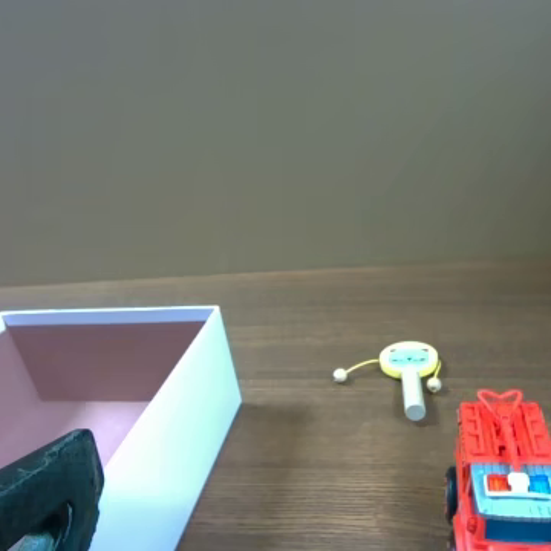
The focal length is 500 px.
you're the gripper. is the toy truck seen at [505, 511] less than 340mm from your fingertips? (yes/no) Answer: yes
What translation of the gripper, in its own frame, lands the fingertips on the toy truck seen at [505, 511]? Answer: right 68mm, then down 114mm, then forward 83mm
